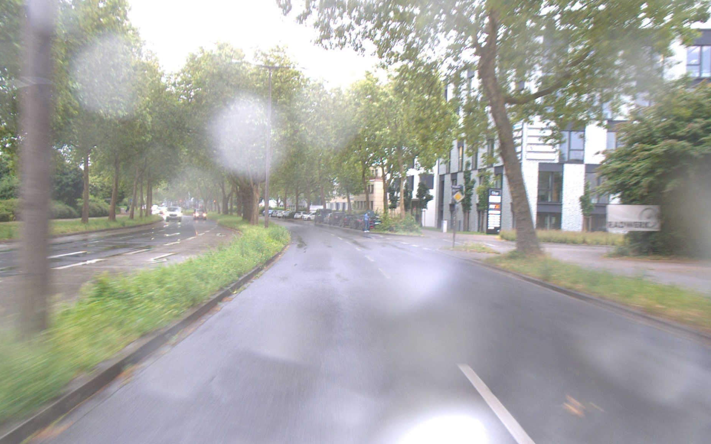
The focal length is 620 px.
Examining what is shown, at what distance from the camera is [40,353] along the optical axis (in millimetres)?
5014

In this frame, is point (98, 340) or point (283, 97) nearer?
point (98, 340)

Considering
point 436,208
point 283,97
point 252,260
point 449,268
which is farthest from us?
point 436,208

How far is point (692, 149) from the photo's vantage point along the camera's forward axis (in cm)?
2756

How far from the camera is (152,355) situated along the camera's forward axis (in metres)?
6.75

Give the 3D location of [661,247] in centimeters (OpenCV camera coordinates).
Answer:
(1472, 118, 2964)

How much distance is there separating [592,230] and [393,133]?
20175mm

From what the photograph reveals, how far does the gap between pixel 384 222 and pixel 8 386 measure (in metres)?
46.6

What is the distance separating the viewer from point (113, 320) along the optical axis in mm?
7235

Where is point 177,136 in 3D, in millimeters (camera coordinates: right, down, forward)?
(-14463, -6615, 50180)

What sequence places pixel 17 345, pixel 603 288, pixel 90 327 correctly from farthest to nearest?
pixel 603 288 > pixel 90 327 > pixel 17 345

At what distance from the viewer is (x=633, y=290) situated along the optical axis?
38.8 ft

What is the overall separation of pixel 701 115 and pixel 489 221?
25.3m

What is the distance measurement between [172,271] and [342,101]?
44.4 metres

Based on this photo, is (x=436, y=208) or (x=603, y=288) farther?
(x=436, y=208)

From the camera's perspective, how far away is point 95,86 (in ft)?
126

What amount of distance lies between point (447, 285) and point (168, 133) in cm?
4050

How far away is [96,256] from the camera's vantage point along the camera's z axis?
812 inches

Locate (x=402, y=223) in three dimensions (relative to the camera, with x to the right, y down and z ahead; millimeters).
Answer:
(3846, 128, 50525)

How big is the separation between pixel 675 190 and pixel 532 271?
1726cm

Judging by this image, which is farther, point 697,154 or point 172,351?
point 697,154

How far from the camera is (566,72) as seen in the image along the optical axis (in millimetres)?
21518

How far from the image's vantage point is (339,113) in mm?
52859
